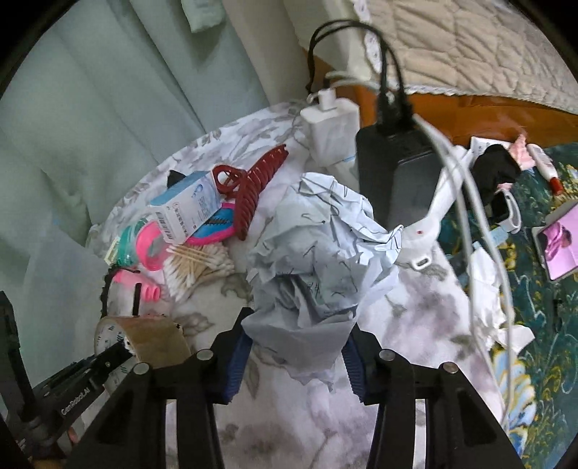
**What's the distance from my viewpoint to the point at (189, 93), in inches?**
10in

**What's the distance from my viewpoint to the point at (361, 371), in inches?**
3in

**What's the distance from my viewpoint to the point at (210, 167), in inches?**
12in

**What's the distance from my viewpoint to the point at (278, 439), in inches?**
5in

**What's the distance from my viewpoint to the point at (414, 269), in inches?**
6in

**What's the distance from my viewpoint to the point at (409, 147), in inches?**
4in

